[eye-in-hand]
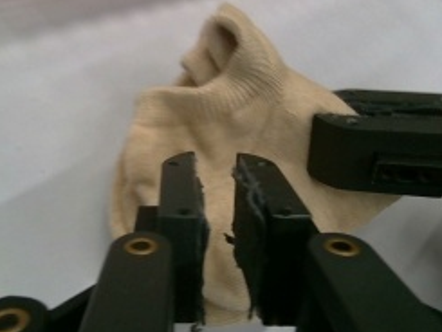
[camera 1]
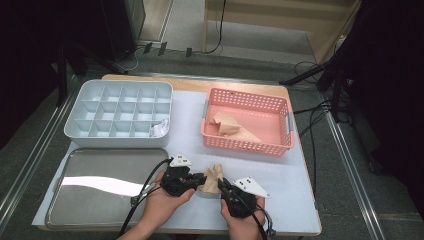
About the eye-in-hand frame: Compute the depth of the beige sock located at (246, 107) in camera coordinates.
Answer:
I'd estimate 11.7 cm.
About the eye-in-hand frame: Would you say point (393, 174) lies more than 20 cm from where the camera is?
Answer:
No.
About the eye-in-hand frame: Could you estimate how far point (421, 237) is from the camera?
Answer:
The depth is 19.9 cm.
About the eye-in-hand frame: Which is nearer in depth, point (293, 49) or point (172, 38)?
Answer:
I'd say point (172, 38).
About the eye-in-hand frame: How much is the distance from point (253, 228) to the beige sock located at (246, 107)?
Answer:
The distance is about 4.6 cm.
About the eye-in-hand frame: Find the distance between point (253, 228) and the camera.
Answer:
I'd say 8.1 cm.
